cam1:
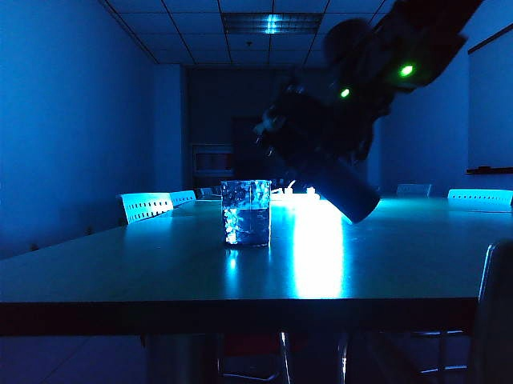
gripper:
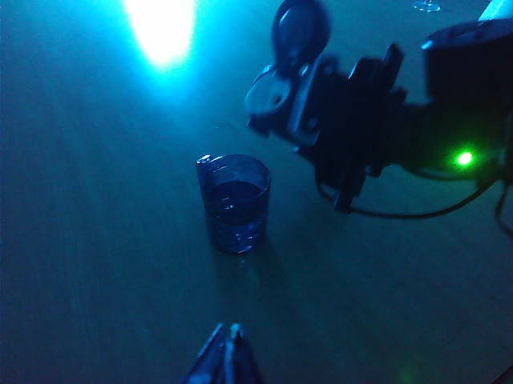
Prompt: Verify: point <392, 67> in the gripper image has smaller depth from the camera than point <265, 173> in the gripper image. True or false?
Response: True.

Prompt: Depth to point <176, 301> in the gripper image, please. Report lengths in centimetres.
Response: ~41 centimetres.

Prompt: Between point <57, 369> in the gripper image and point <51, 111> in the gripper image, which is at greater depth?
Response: Point <51, 111> in the gripper image.

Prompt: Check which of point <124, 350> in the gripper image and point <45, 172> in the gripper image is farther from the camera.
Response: Point <45, 172> in the gripper image.

